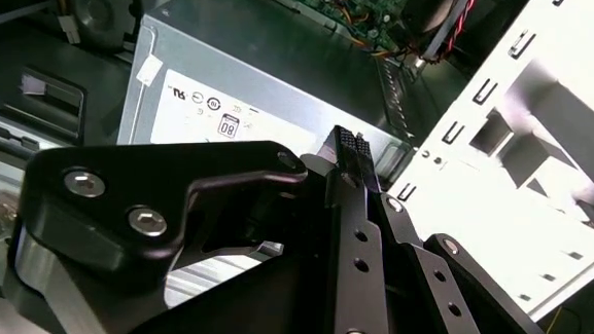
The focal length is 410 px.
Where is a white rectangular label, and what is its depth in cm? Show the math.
Position in the image: (196, 112)
Edge pixels: (159, 105), (315, 142)
Apparent size = sqrt((315 - 159)**2 + (142 - 105)**2) = 160 px
Real size ~ 8.0 cm
Distance = focal length * real size / apparent size = 410 * 8.0 / 160 = 20.5 cm
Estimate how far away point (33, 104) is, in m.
0.208
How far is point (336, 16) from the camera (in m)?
0.302
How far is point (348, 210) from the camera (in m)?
0.109
